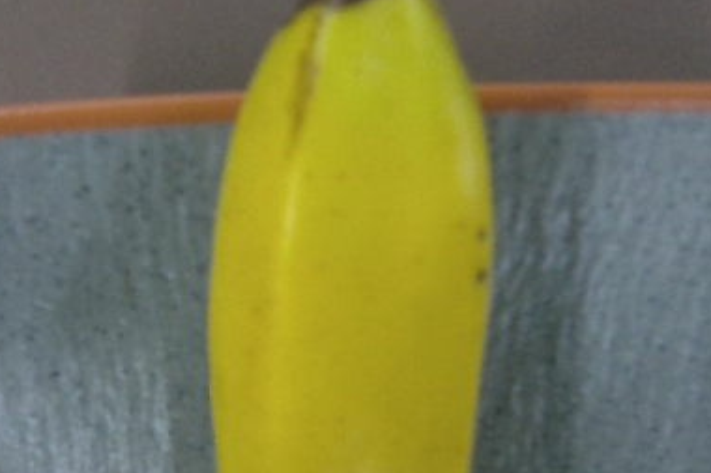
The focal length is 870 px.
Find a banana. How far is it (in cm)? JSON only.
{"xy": [352, 249], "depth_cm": 10.6}
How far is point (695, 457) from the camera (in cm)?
14.7
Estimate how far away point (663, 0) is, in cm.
18.4
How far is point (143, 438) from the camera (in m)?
0.144
